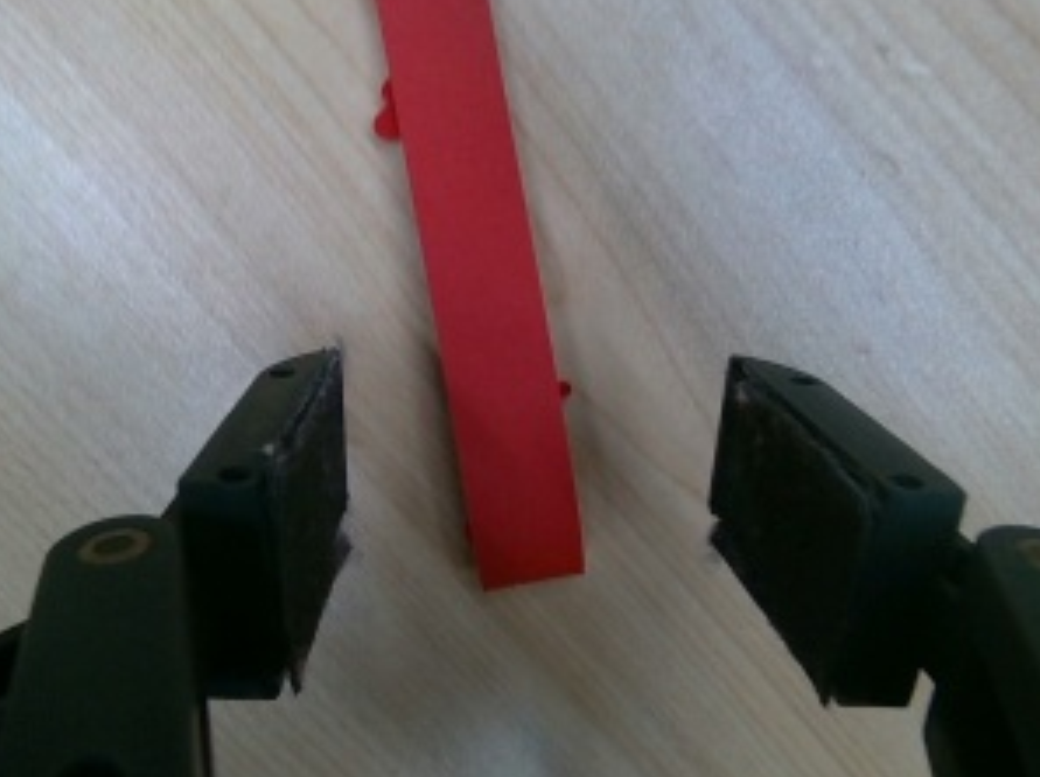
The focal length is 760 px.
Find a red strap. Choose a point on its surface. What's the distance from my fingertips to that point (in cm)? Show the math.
Where the fingertips would meet: at (528, 428), depth ~ 11.2 cm
Red strap: at (484, 229), depth ~ 11.6 cm
Ahead = object depth - fingertip depth = 11.6 - 11.2 = 0.4 cm
Right of the fingertips ~ -0.6 cm
Down from the fingertips ~ -3.0 cm
Total distance = sqrt(ahead**2 + right**2 + down**2) = sqrt(0.4**2 + (-0.6)**2 + (-3.0)**2) = 3.1 cm
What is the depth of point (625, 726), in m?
0.14
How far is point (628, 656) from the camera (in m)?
0.13
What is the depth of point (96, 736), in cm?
4.8
